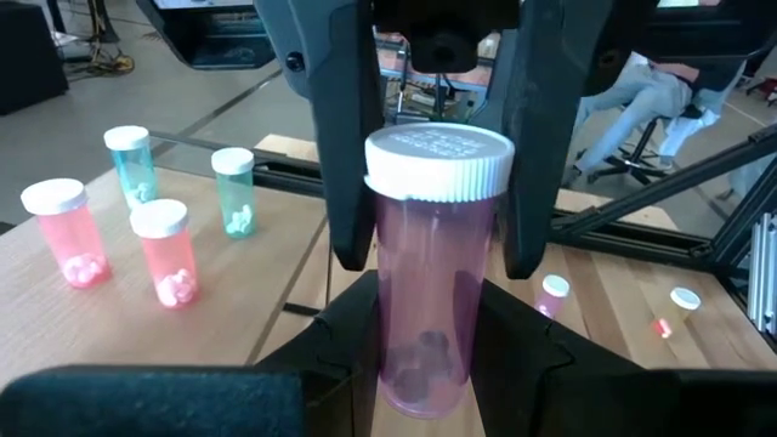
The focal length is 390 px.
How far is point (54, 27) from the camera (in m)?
3.331
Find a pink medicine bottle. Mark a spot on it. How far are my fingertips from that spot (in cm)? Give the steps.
Where the fingertips would meet: at (427, 290), depth ~ 11.0 cm
Pink medicine bottle: at (55, 196), depth ~ 20.7 cm
Forward = object depth - fingertip depth = 20.7 - 11.0 = 9.7 cm
Right of the fingertips ~ -18.9 cm
Down from the fingertips ~ -3.3 cm
Distance = sqrt(forward**2 + right**2 + down**2) = sqrt(9.7**2 + (-18.9)**2 + (-3.3)**2) = 21.5 cm
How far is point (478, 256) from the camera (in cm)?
7.9
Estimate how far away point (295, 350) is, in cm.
6.3
